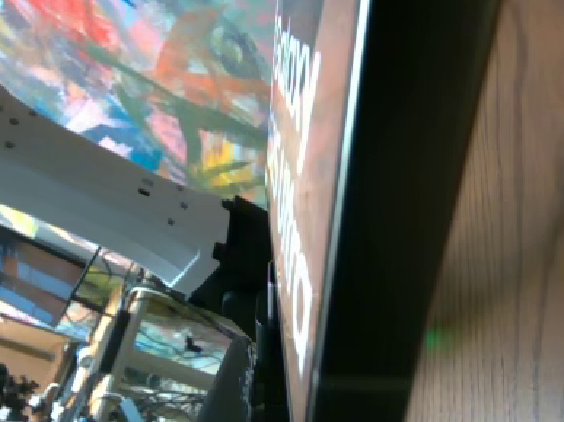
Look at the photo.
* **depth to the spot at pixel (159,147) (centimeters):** 126
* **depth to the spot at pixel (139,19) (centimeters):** 90
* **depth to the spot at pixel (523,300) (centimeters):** 30
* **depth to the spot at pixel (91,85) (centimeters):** 110
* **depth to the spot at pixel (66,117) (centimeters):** 122
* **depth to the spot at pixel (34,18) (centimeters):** 95
